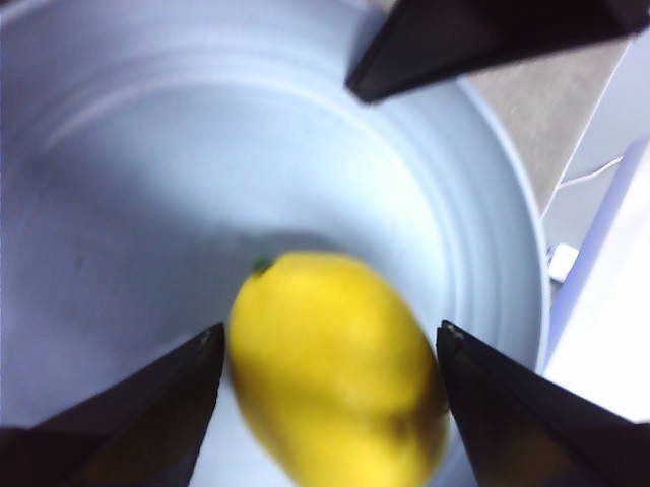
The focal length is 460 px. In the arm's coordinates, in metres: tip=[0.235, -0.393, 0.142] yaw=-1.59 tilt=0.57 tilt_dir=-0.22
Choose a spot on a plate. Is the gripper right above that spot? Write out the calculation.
Plate: at (152, 152)
Spot straight below the gripper: (332, 337)
Offset right in the picture: about -0.061 m
Offset up in the picture: about 0.067 m
Picture right, in the arm's axes = (cos(yaw), sin(yaw)) = (cos(-1.59), sin(-1.59)) = (-0.019, -1.000)
Picture up, in the arm's axes = (-sin(yaw), cos(yaw)) = (1.000, -0.019)
Move = offset right * picture right + offset up * picture up = -0.061 * (-0.019, -1.000) + 0.067 * (1.000, -0.019) = (0.068, 0.060) m
New position = tip + move = (0.235, -0.393) + (0.068, 0.060) = (0.303, -0.333) m
Distance to move = sqrt(0.068^2 + 0.060^2) = 0.091 m
Lined up (within 0.02 m)? 0.091 >= 0.02, so no
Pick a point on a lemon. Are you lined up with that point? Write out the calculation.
Lemon: at (335, 375)
Spot straight below the gripper: (332, 337)
Offset right in the picture: about -0.002 m
Offset up in the picture: about -0.009 m
Picture right, in the arm's axes = (cos(yaw), sin(yaw)) = (cos(-1.59), sin(-1.59)) = (-0.019, -1.000)
Picture up, in the arm's axes = (-sin(yaw), cos(yaw)) = (1.000, -0.019)
Move = offset right * picture right + offset up * picture up = -0.002 * (-0.019, -1.000) + (-0.009) * (1.000, -0.019) = (-0.009, 0.002) m
New position = tip + move = (0.235, -0.393) + (-0.009, 0.002) = (0.226, -0.391) m
Distance to move = sqrt((-0.009)^2 + 0.002^2) = 0.009 m
Lined up (within 0.02 m)? 0.009 < 0.02, so yes
